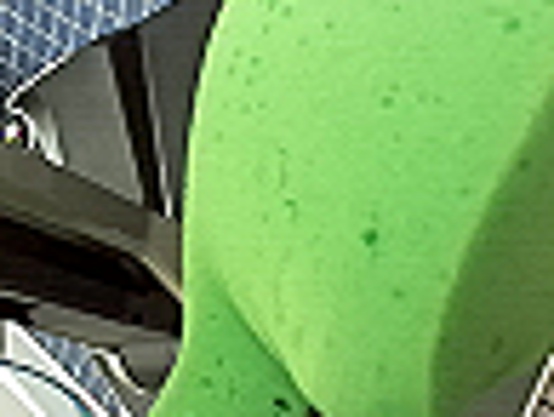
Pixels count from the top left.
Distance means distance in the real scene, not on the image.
Question: What's the spatial distance between point 65,357 and point 157,122? Round it.
Answer: distance from point 65,357 to point 157,122 is roughly 91 centimetres

Question: Depth to point 128,134, please. Round it.
Answer: The z-distance from the camera to point 128,134 is 53 centimetres.

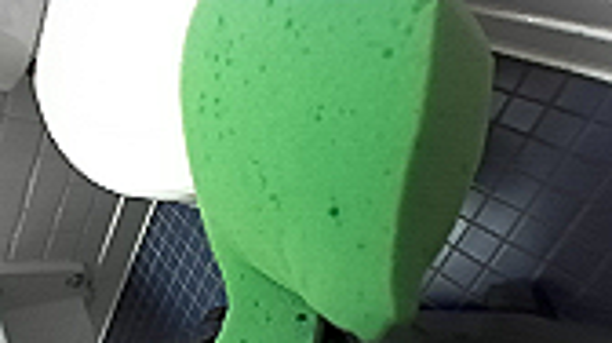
Question: What's the spatial distance between point 602,180 and point 526,264? Round it.
Answer: distance from point 602,180 to point 526,264 is roughly 15 centimetres

Question: Depth to point 577,279, please. Round it.
Answer: The z-distance from the camera to point 577,279 is 45 centimetres.

